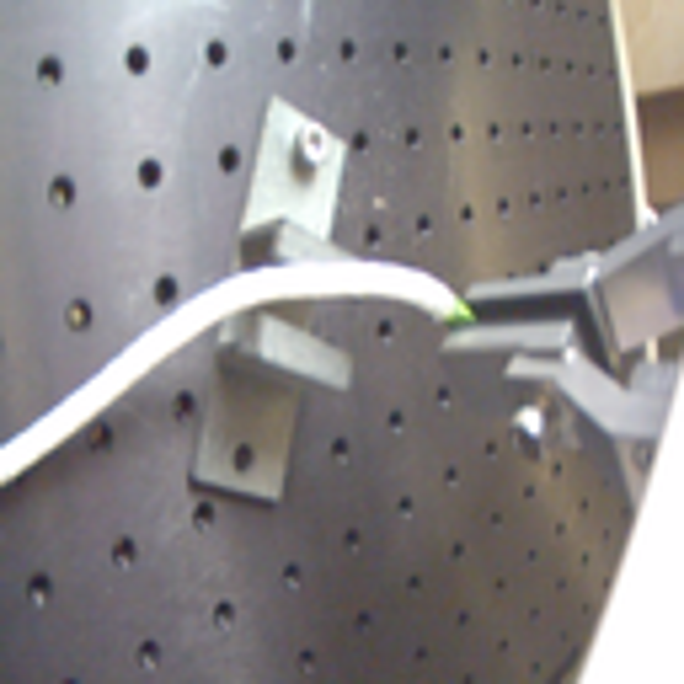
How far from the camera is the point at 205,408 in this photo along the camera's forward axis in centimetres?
15.1

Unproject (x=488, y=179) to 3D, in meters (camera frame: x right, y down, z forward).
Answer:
(0.059, -0.052, 0.225)

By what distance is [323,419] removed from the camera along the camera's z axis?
0.588ft

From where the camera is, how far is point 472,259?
0.219 meters

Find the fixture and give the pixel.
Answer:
(275,307)

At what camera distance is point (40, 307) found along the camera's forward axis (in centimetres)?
12.7

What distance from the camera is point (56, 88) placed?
0.127 metres

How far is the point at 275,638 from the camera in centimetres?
17.0

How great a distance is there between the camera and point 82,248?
5.24 inches

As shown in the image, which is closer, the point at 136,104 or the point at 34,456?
the point at 34,456

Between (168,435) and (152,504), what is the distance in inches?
0.60

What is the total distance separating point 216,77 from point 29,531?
0.353 feet

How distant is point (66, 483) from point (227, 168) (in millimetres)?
85

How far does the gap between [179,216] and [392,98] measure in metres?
0.086

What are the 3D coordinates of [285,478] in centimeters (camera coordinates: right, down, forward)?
(-1.9, 3.1, 17.1)

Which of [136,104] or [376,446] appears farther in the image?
[376,446]

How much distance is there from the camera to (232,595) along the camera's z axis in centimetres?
16.1

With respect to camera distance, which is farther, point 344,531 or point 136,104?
point 344,531
